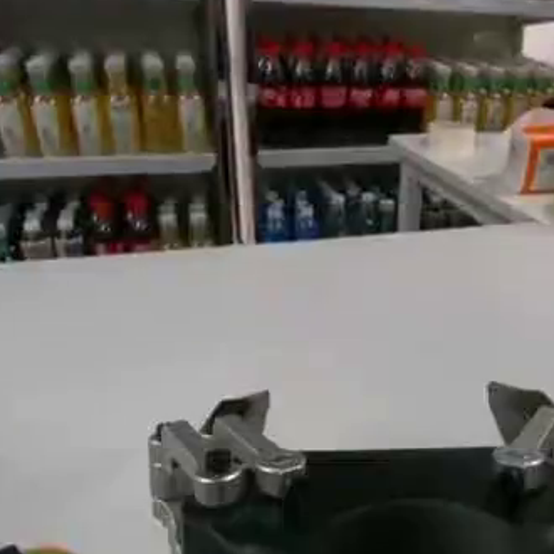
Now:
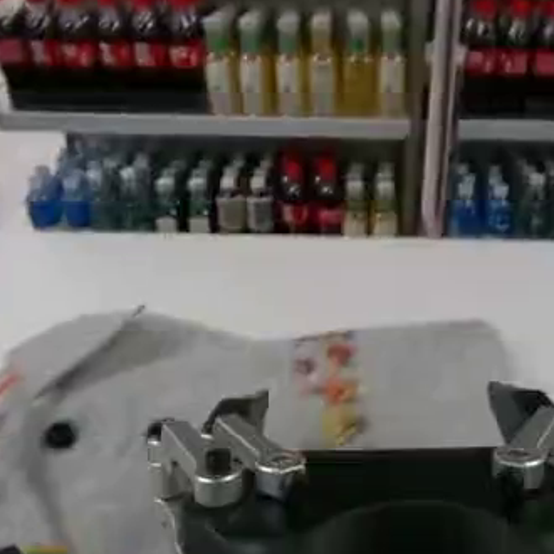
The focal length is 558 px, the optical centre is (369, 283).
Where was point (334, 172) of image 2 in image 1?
[146, 207]
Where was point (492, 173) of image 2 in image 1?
[299, 197]
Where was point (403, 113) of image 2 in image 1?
[207, 147]
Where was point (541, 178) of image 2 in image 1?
[341, 198]
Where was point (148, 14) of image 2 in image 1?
out of view
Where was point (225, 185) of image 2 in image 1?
[29, 229]
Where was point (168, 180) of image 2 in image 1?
out of view
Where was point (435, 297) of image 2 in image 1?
[218, 289]
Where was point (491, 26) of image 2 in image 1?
[278, 65]
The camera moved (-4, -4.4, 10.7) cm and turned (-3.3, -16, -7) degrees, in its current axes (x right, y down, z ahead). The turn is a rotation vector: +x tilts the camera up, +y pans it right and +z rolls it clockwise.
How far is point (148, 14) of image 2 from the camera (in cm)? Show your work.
Match in image 1: out of view, so can't triangulate
Depth ≈ 110.6 cm
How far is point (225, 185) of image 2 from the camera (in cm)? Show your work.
Match in image 1: (29, 229)
Lens distortion: small
Without the rotation = (29, 229) rotated by (3.3, 16, 7) degrees = (223, 176)
Shift in y = 176 - 185 = -9 px, too small to triangulate
Depth ≈ 125.2 cm
